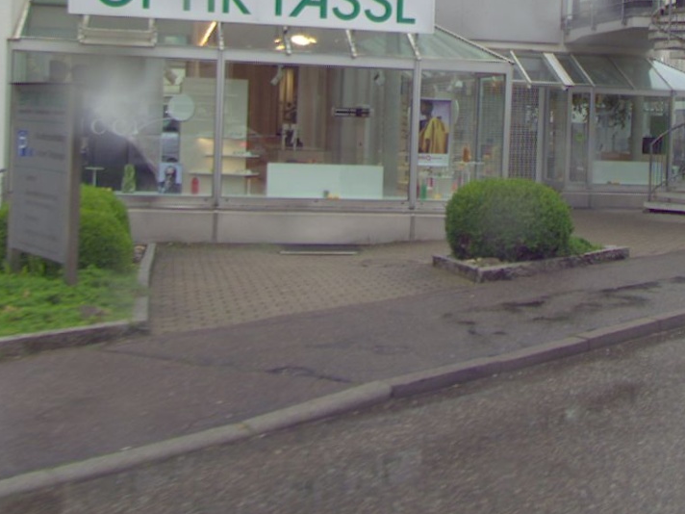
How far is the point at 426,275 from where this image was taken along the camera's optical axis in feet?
30.9

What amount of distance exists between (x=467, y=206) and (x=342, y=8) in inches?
157

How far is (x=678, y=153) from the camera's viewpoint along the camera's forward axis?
2063 centimetres

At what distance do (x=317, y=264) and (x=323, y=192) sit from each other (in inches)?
106

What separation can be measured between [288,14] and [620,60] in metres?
9.67

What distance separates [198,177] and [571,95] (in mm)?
12855

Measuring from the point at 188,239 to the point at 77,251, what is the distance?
5416 millimetres

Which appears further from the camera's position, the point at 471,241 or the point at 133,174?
the point at 133,174

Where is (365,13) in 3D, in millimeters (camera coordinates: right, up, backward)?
(312, 3122, -12522)

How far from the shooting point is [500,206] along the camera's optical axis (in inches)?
380

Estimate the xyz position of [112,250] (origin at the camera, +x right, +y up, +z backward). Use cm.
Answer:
(-202, 6, -845)

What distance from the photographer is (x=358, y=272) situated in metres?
9.60

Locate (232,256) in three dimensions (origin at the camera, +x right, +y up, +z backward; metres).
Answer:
(-1.27, 0.02, -11.12)

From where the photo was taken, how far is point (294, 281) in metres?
8.82

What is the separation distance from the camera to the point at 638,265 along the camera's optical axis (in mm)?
10171

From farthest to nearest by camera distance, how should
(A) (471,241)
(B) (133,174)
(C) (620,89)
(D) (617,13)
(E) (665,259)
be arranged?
1. (C) (620,89)
2. (D) (617,13)
3. (B) (133,174)
4. (E) (665,259)
5. (A) (471,241)

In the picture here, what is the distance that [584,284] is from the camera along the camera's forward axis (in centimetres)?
908

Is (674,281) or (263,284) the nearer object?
(263,284)

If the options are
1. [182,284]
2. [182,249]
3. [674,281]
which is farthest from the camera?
[182,249]

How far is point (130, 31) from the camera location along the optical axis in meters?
12.1

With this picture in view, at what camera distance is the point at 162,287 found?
840 centimetres

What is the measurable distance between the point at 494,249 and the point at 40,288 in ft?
15.0

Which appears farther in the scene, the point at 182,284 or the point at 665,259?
the point at 665,259
